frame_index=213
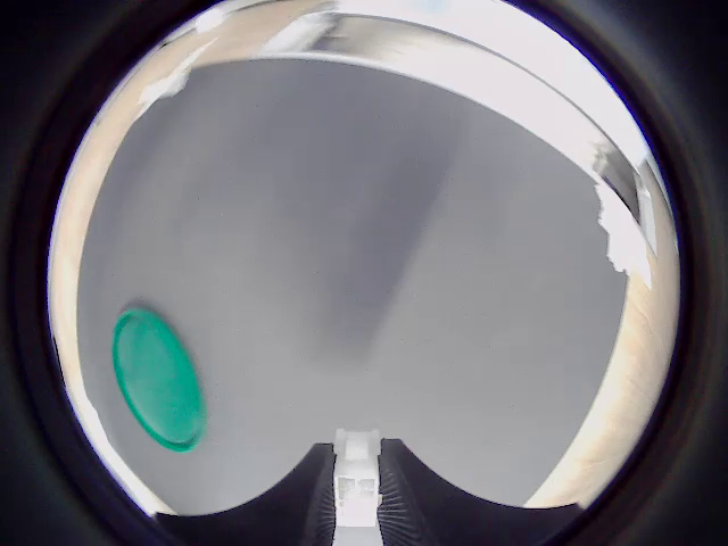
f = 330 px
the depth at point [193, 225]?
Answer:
About 12.7 cm.
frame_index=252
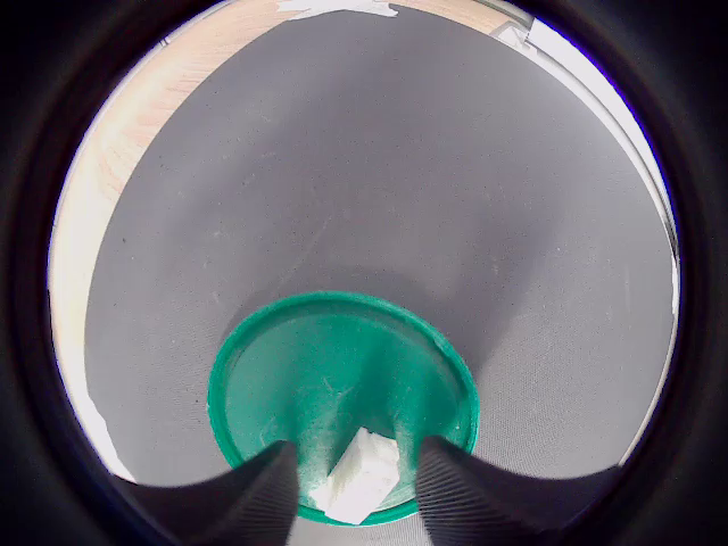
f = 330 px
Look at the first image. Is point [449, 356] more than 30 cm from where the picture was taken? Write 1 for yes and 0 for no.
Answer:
0
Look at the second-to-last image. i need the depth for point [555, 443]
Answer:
About 11.4 cm.
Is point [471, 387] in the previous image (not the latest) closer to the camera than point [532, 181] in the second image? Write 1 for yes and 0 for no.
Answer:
0
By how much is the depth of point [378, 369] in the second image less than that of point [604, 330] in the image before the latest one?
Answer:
2.7 cm.
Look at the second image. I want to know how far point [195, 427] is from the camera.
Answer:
About 9.2 cm.
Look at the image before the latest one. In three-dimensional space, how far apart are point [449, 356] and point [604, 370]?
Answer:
About 10.5 cm.
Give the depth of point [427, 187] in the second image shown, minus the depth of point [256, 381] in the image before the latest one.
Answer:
-2.5 cm.
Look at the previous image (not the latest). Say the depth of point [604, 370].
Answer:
About 11.5 cm.
